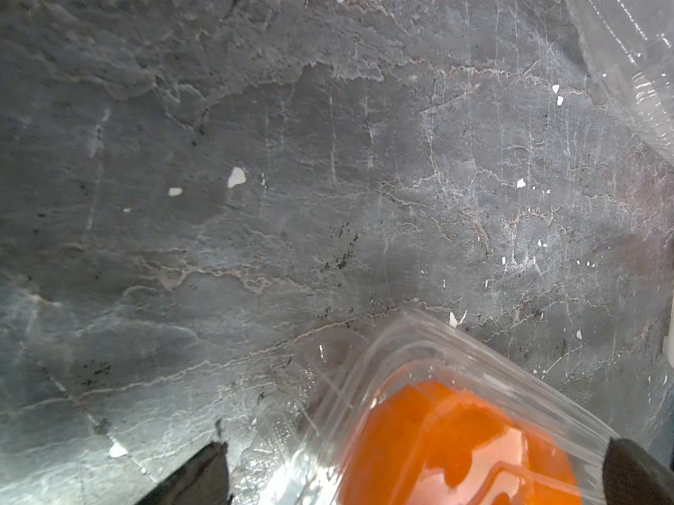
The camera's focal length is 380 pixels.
The spot at (x=316, y=441) has a depth from the camera of 0.151 metres.
Ranking the spot at (x=179, y=312) and the spot at (x=394, y=276) by depth, the farther comes out as the spot at (x=394, y=276).
Behind the spot at (x=325, y=12), at a greater camera distance, sits the spot at (x=435, y=349), by 0.045 metres.
